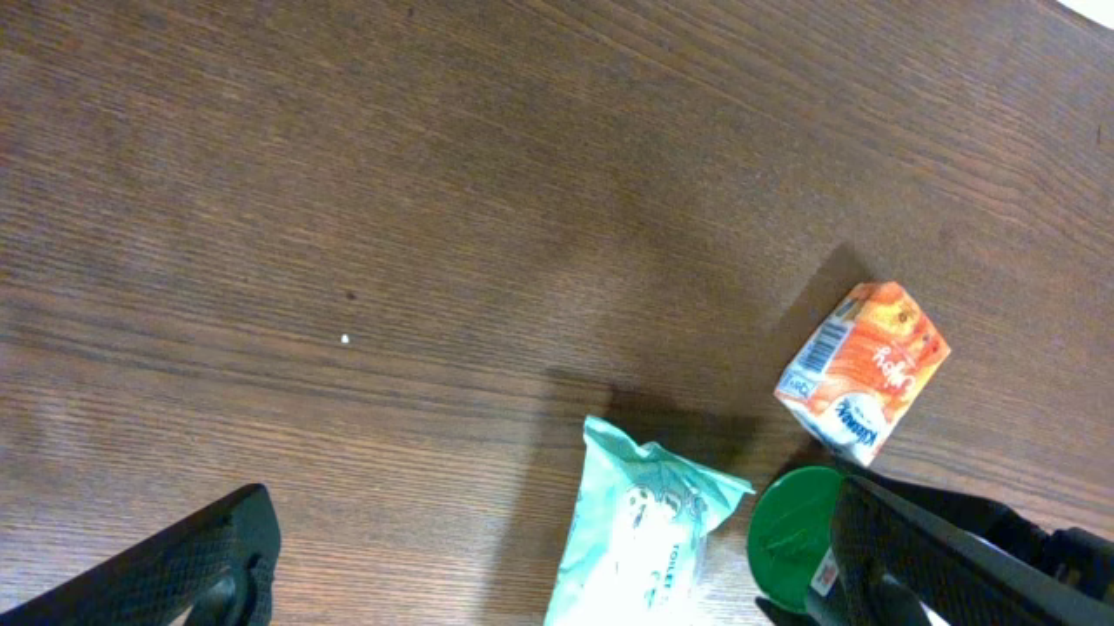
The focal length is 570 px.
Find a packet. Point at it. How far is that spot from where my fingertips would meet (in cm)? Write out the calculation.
Where the fingertips would meet: at (552, 514), depth ~ 9.5 cm
Packet: at (872, 355), depth ~ 26.0 cm
Forward = object depth - fingertip depth = 26.0 - 9.5 = 16.5 cm
Right of the fingertips ~ 14.6 cm
Down from the fingertips ~ -1.5 cm
Straight-line distance = sqrt(forward**2 + right**2 + down**2) = sqrt(16.5**2 + 14.6**2 + (-1.5)**2) = 22.1 cm
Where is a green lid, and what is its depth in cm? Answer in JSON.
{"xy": [791, 524], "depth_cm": 25.6}
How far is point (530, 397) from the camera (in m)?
0.24
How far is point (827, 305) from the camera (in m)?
0.28
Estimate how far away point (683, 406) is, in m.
0.26
